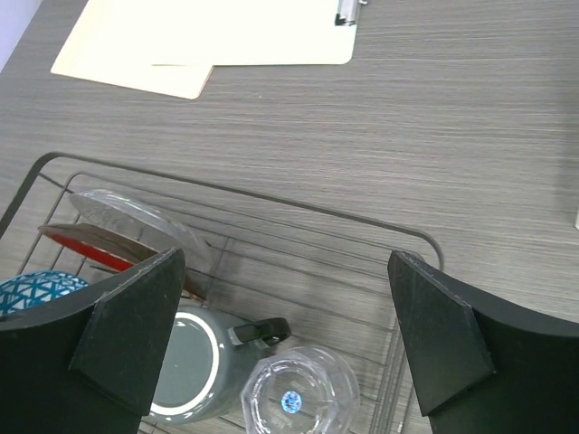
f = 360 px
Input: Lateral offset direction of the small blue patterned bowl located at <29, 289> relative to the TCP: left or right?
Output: left
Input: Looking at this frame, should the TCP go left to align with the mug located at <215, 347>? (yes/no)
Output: yes
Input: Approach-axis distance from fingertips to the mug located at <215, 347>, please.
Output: around 0.8 centimeters
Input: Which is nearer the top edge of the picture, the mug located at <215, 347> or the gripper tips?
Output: the gripper tips
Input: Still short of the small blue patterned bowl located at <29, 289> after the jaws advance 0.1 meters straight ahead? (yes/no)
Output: no
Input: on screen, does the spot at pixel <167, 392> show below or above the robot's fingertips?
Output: below
